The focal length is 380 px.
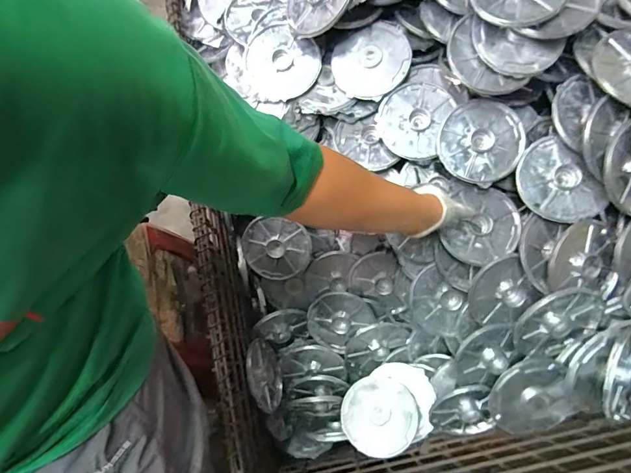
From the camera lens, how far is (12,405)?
31.9cm

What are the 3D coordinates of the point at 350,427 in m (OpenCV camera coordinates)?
(0.066, 0.358, 0.708)

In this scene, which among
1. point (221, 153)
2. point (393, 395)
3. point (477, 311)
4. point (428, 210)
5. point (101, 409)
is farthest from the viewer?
point (393, 395)

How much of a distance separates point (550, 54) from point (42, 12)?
650 millimetres

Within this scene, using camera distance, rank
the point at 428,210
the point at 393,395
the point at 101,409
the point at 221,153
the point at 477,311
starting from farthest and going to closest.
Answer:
1. the point at 393,395
2. the point at 477,311
3. the point at 428,210
4. the point at 101,409
5. the point at 221,153

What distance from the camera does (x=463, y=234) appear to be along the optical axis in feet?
2.13

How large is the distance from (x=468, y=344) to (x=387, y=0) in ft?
2.03

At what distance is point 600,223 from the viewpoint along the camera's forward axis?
0.59 metres

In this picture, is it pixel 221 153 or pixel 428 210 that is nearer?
pixel 221 153

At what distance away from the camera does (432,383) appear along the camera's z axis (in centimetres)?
72.1

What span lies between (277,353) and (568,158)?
0.66 metres

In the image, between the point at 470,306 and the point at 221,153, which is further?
the point at 470,306

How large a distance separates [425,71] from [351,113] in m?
0.15

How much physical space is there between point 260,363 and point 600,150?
0.69m

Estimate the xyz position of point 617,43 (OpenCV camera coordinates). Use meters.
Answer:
(0.452, -0.290, 0.568)

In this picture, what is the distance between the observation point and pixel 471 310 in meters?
0.66

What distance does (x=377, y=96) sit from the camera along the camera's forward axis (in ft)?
2.22

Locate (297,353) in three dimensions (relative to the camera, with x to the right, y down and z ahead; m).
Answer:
(-0.039, 0.252, 0.814)

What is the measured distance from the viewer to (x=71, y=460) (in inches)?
15.42

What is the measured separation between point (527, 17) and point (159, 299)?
71.1 cm

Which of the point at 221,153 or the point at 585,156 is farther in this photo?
the point at 585,156

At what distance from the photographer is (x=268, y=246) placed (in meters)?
0.78

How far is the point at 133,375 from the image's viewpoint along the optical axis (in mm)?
415
